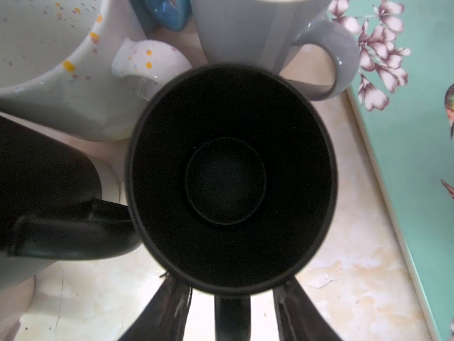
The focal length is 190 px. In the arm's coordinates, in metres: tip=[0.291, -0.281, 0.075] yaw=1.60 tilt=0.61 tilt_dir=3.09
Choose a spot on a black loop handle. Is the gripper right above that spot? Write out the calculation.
Black loop handle: at (232, 319)
Going straight down, the gripper lands at: (226, 272)
Gap right in the image ≈ 0.002 m
Gap up in the image ≈ -0.012 m
Image right, in the arm's axes = (cos(yaw), sin(yaw)) = (cos(1.60), sin(1.60)) = (-0.029, 1.000)
Image up, in the arm's axes = (-sin(yaw), cos(yaw)) = (-1.000, -0.029)
Move = gap right · image right + gap up · image up = 0.002 · (-0.029, 1.000) + (-0.012) · (-1.000, -0.029) = (0.012, 0.002) m
New position = tip + move = (0.291, -0.281) + (0.012, 0.002) = (0.303, -0.279) m
Length of the move = √(0.012² + 0.002²) = 0.012 m
Lined up (within 0.02 m)? 0.012 < 0.02, so yes
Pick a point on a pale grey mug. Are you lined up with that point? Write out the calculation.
Pale grey mug: at (247, 33)
Going straight down, the gripper lands at: (226, 272)
Gap right in the image ≈ 0.009 m
Gap up in the image ≈ 0.107 m
Image right, in the arm's axes = (cos(yaw), sin(yaw)) = (cos(1.60), sin(1.60)) = (-0.029, 1.000)
Image up, in the arm's axes = (-sin(yaw), cos(yaw)) = (-1.000, -0.029)
Move = gap right · image right + gap up · image up = 0.009 · (-0.029, 1.000) + 0.107 · (-1.000, -0.029) = (-0.107, 0.006) m
New position = tip + move = (0.291, -0.281) + (-0.107, 0.006) = (0.184, -0.275) m
Length of the move = √((-0.107)² + 0.006²) = 0.107 m
Lined up (within 0.02 m)? 0.107 ≥ 0.02, so no
